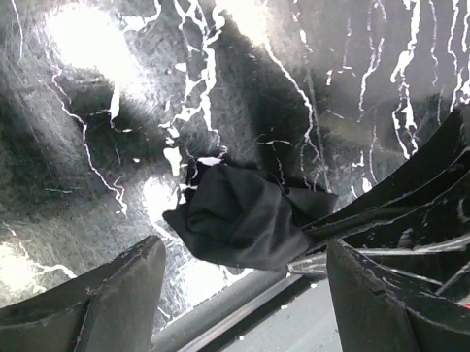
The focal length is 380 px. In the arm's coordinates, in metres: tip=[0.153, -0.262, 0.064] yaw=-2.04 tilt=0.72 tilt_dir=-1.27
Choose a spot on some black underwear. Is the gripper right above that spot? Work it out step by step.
Black underwear: at (241, 214)
Going straight down, the gripper lands at: (202, 209)
Error right in the picture ≈ 0.013 m
Error up in the picture ≈ 0.000 m
Picture right, in the arm's axes = (cos(yaw), sin(yaw)) = (cos(-2.04), sin(-2.04)) = (-0.452, -0.892)
Picture up, in the arm's axes = (-sin(yaw), cos(yaw)) = (0.892, -0.452)
Move = error right × picture right + error up × picture up = 0.013 × (-0.452, -0.892) + 0.000 × (0.892, -0.452) = (-0.006, -0.012) m
New position = tip + move = (0.153, -0.262) + (-0.006, -0.012) = (0.147, -0.274) m
Length of the move = √((-0.006)² + (-0.012)²) = 0.013 m
Lined up (within 0.02 m)? 0.013 < 0.02, so yes
